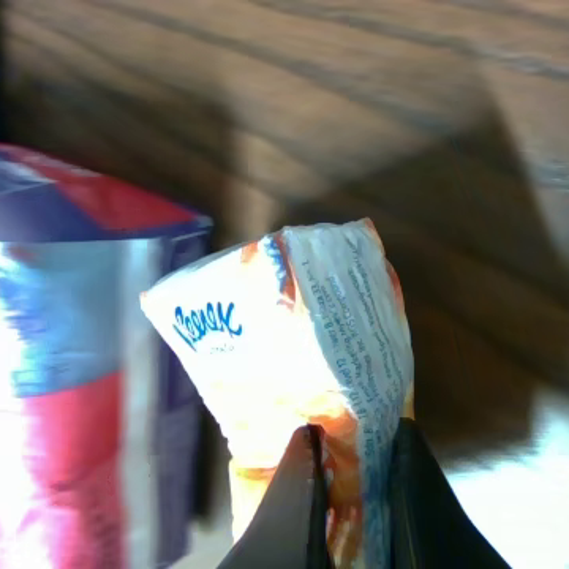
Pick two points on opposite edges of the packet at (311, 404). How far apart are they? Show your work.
Real size ≈ 3.7 cm
Edge pixels: (227, 439), (411, 365)
Size in the image = √((411 - 227)² + (439 - 365)²) = 198 px
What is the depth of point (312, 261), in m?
0.083
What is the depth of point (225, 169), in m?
0.136
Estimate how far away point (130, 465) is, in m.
0.138
